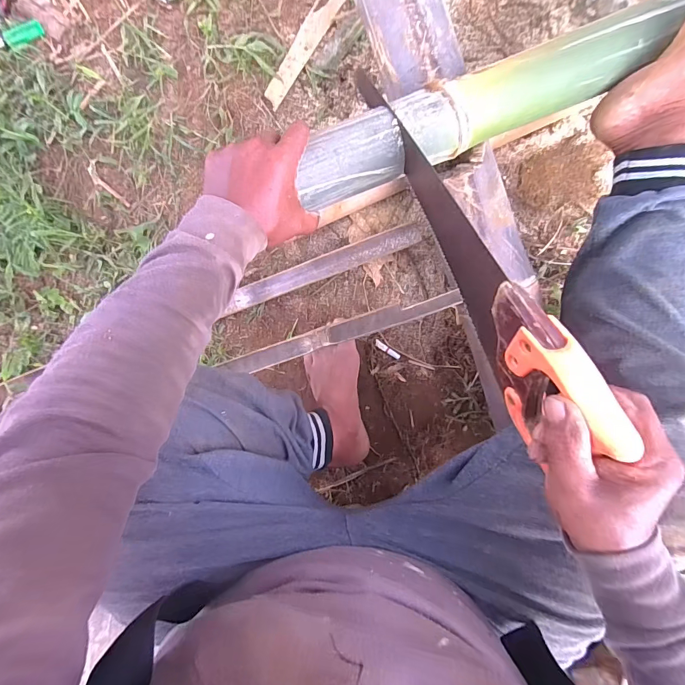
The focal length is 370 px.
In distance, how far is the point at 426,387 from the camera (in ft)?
1.957

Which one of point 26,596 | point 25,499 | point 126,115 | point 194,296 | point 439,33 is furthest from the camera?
point 126,115

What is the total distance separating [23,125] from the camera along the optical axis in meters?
0.618

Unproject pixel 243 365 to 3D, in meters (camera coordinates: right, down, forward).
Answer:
(-0.143, 0.032, 0.521)

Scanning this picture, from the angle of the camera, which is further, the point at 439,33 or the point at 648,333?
the point at 439,33

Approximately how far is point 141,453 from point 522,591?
35.8cm

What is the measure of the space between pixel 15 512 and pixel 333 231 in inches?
20.38

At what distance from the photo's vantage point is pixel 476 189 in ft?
1.421

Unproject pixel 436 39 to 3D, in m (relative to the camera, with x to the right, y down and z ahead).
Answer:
(0.108, -0.350, 0.416)

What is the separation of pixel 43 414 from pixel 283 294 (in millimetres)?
423

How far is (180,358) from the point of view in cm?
27.6

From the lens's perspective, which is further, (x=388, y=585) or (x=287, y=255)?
(x=287, y=255)

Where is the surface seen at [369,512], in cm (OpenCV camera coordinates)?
(2.8, 18.3, 41.0)

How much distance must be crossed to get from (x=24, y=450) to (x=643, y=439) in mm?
371

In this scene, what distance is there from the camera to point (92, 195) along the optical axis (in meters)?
0.632

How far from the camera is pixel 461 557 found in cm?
37.4

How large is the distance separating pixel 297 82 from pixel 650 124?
1.578 ft

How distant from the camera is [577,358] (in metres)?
0.265

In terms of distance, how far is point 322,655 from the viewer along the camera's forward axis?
0.669ft

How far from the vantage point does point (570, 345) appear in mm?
269

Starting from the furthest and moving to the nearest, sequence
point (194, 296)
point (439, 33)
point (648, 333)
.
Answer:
point (439, 33) > point (648, 333) > point (194, 296)

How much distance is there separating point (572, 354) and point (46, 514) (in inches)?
12.85

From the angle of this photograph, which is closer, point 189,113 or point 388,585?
point 388,585
